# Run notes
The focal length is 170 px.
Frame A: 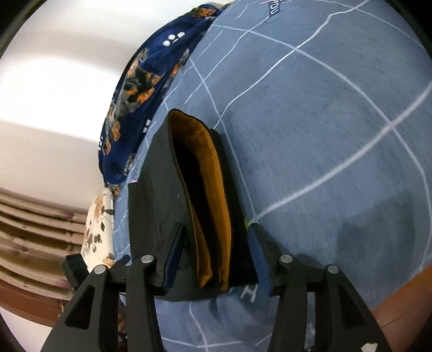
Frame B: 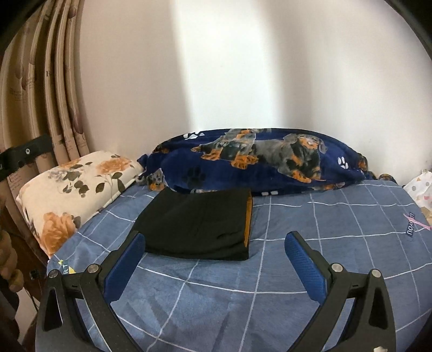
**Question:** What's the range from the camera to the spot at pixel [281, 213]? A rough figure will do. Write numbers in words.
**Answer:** thirty-nine centimetres

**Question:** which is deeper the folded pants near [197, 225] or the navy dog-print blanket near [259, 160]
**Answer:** the navy dog-print blanket

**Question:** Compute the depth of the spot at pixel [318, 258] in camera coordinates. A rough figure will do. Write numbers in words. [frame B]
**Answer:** seven centimetres

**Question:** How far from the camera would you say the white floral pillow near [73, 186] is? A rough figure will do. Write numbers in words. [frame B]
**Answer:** forty-nine centimetres

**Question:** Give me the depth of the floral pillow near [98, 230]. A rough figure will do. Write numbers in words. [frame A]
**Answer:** seventy-three centimetres

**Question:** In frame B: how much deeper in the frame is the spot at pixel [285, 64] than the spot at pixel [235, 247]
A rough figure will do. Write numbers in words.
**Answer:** thirteen centimetres

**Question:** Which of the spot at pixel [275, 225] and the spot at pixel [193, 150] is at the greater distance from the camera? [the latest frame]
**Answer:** the spot at pixel [193, 150]

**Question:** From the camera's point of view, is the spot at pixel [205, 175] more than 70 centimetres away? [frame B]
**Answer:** no

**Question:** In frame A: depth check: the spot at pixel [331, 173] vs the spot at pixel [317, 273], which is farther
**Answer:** the spot at pixel [331, 173]

